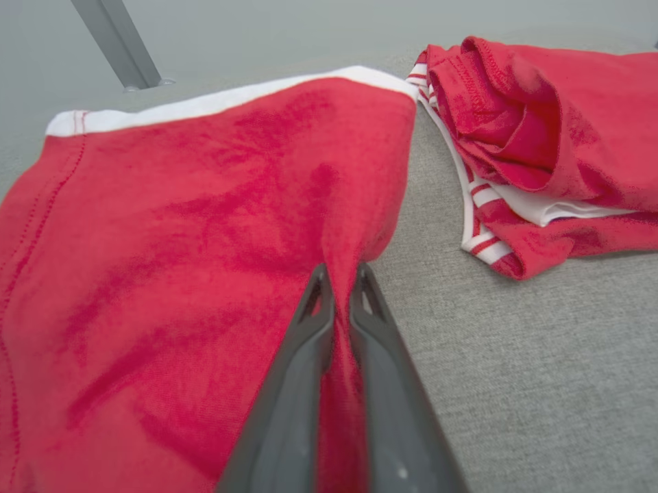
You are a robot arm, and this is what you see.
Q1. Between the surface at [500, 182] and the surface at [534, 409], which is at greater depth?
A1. surface at [500, 182]

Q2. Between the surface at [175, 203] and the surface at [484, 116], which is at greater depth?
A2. surface at [484, 116]

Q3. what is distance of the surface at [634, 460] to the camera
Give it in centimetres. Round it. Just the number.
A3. 11

